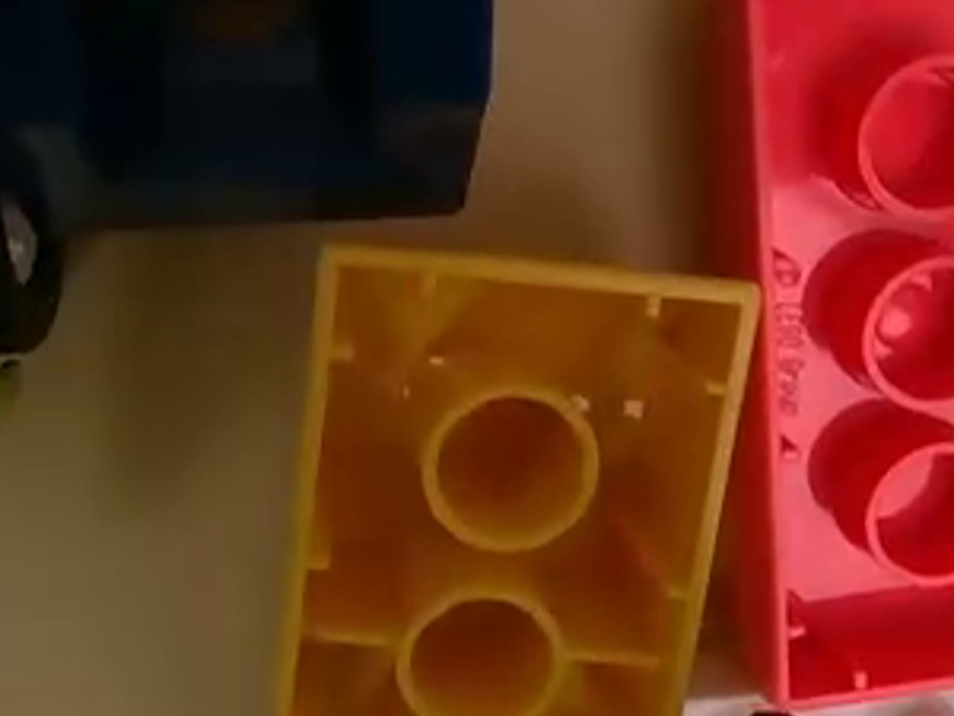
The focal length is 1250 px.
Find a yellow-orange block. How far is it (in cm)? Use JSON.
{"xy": [523, 424], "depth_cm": 9.7}
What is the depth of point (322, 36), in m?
0.086
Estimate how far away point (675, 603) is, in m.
0.095
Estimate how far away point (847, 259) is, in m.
0.108
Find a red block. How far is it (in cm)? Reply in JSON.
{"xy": [939, 90], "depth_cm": 10.4}
